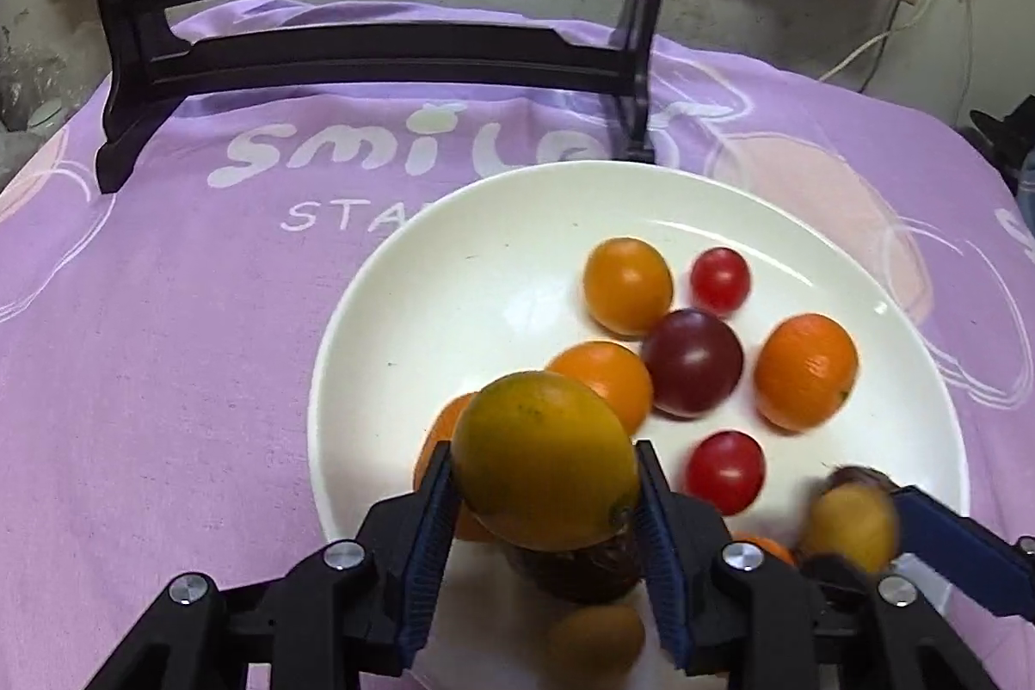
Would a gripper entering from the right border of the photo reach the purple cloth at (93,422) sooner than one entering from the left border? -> no
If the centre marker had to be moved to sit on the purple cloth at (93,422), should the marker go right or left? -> left
